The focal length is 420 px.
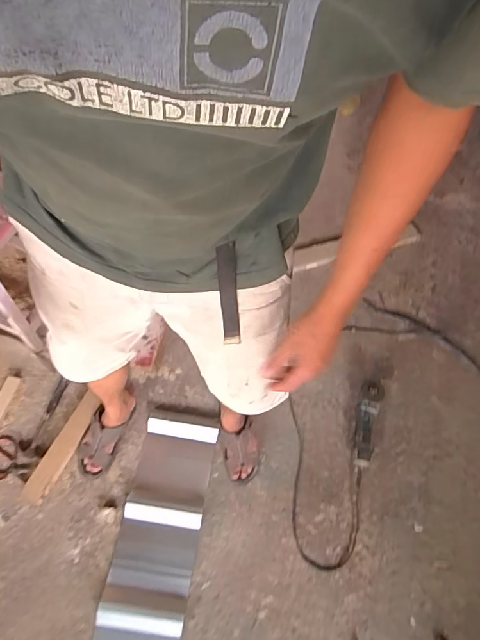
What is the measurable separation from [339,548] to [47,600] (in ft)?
2.693

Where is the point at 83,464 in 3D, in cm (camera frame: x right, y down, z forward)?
(-47.8, 44.4, 126.0)

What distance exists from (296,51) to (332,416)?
1.299 meters

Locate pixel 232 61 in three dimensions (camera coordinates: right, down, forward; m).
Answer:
(-0.004, -0.125, 0.209)

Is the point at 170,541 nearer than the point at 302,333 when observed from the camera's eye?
No

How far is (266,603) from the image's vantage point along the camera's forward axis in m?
1.119

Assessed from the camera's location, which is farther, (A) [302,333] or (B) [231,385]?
(B) [231,385]

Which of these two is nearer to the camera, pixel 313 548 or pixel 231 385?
pixel 231 385

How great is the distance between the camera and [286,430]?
136.2cm

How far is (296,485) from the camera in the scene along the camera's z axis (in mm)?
1275

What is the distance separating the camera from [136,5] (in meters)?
0.186

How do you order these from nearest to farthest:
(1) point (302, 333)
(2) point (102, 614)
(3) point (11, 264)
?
(1) point (302, 333) < (2) point (102, 614) < (3) point (11, 264)

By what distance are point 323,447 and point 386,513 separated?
26.6 cm

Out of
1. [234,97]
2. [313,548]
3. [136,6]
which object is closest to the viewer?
[136,6]

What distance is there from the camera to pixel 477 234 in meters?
1.877

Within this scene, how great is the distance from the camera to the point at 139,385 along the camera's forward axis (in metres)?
1.391

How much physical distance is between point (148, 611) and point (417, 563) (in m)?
0.778

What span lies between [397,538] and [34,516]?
1.071m

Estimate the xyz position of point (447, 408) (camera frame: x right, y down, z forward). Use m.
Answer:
(0.723, 0.310, 1.438)

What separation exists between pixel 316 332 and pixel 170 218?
255 millimetres

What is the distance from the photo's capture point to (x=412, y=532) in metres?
1.227

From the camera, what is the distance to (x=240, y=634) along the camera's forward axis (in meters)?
1.082

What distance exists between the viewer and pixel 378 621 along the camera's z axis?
1.112 meters
